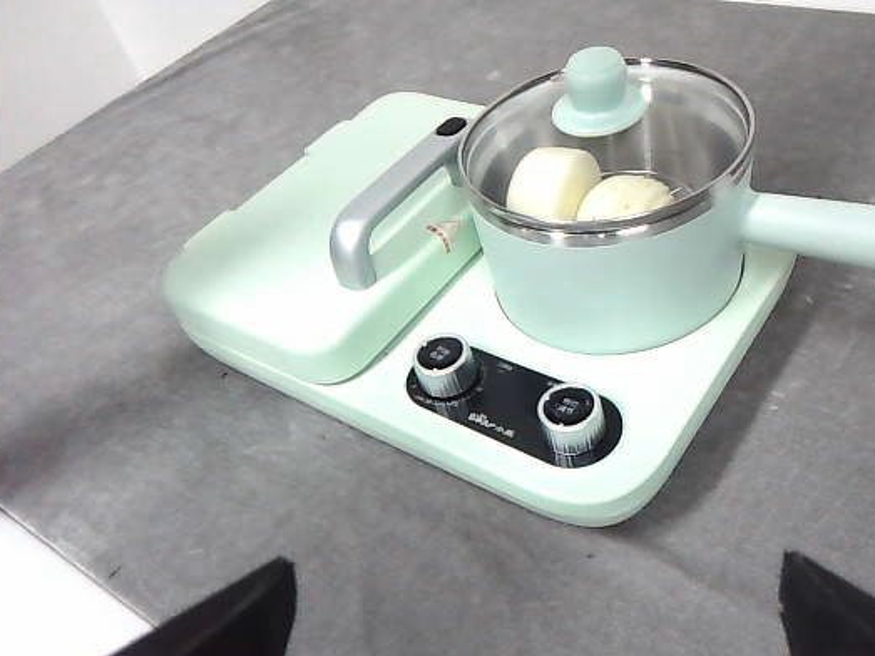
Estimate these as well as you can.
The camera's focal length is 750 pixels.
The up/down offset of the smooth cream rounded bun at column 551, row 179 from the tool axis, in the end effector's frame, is 3.4 centimetres up.
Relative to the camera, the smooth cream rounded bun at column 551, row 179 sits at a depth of 42.5 centimetres.
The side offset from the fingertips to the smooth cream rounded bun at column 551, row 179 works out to 0.8 centimetres right.
